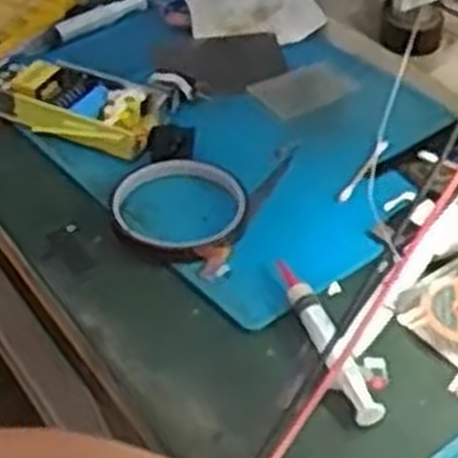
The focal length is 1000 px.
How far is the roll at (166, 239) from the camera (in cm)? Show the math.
Edges: (108, 208), (249, 208)
Actual size ~ 8.9 cm
Size in the image = 249 - 108 = 141 px
Depth = focal length * actual size / size in the image = 1000 * 8.9 / 141 = 63.1 cm
